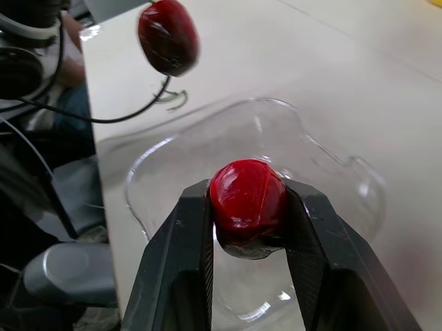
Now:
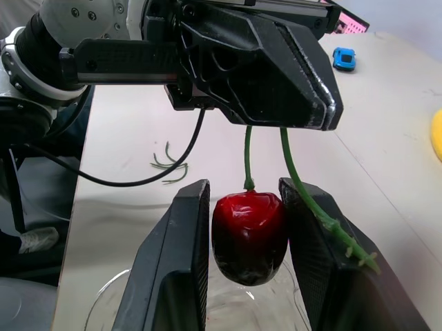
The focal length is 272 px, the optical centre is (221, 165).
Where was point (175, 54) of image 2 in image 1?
out of view
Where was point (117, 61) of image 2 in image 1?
out of view
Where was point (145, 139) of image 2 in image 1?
[139, 86]
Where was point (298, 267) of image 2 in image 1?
on the gripper
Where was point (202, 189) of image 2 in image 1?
on the gripper
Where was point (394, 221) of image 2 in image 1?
[391, 67]
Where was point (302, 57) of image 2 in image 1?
moved
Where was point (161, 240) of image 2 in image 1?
on the gripper
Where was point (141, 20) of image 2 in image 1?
out of view
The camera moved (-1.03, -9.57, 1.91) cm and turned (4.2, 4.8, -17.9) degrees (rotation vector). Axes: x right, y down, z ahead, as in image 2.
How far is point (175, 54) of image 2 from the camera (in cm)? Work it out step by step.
In image 1: out of view, so can't triangulate
Depth ≈ 11.1 cm
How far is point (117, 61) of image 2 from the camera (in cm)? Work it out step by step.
In image 1: out of view, so can't triangulate
Depth ≈ 10.8 cm
